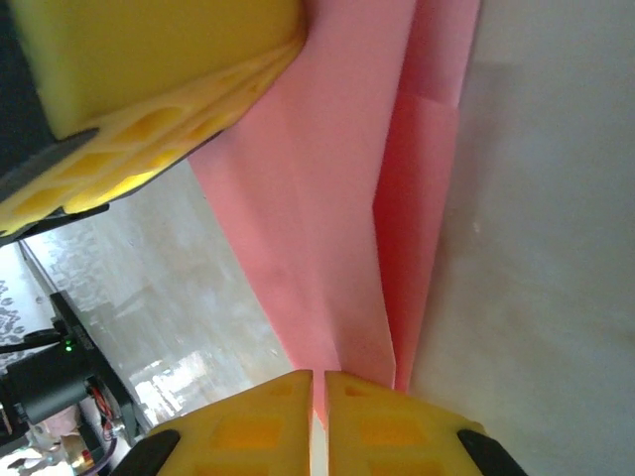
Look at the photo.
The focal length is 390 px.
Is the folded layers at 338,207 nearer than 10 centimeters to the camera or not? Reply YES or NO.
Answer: YES
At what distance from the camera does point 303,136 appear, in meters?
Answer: 0.078 meters
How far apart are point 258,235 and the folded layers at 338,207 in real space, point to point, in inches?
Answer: 1.2 inches
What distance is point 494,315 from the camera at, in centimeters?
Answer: 6.2 centimeters
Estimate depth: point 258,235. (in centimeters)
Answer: 9.8 centimeters
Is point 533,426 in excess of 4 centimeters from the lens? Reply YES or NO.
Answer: YES
